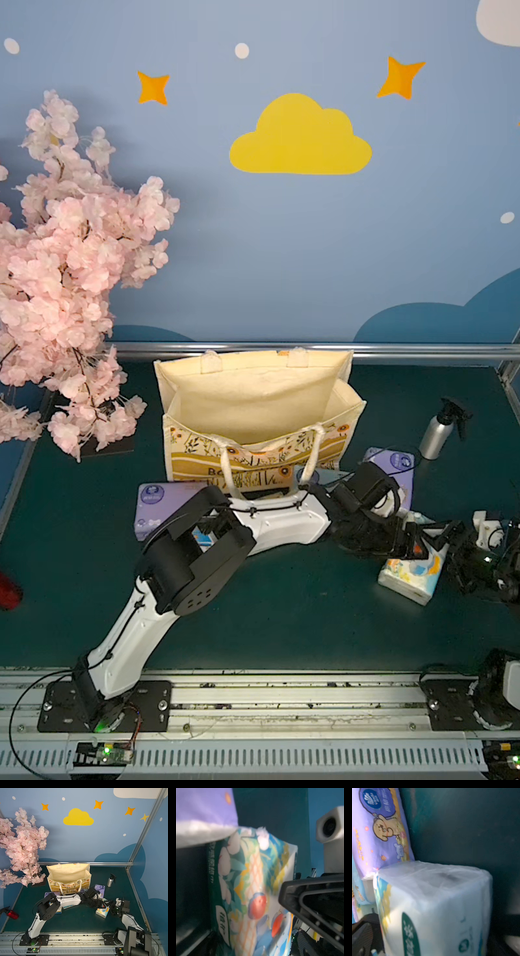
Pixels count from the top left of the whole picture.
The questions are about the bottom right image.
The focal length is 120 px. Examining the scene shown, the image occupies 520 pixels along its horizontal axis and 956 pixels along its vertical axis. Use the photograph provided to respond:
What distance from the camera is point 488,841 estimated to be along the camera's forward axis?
3.25 inches

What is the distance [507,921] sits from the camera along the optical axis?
0.085 meters

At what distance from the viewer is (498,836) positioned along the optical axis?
0.078 m

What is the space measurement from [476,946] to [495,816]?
2.85 inches

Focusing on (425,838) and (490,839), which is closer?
(490,839)

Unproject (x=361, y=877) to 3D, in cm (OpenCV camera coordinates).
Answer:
(-8.5, 0.6, 12.5)

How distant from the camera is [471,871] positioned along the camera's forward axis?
0.277 ft

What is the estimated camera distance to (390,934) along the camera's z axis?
0.273 feet

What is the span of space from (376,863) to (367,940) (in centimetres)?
6.2

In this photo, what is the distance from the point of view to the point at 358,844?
0.115m

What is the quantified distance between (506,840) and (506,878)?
0.022m

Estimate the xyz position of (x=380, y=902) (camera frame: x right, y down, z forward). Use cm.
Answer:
(-4.5, 2.3, 9.1)

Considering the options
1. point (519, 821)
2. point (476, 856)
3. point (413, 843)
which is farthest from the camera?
point (413, 843)

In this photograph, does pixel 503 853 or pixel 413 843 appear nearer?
pixel 503 853

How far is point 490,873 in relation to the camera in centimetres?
8.6

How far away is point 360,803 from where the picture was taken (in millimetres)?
108

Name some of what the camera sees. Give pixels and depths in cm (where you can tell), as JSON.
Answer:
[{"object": "light blue pack", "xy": [359, 890]}, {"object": "round dark-blue badge", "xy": [373, 798], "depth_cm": 11.4}, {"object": "purple pack", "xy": [378, 818], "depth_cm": 11.4}]
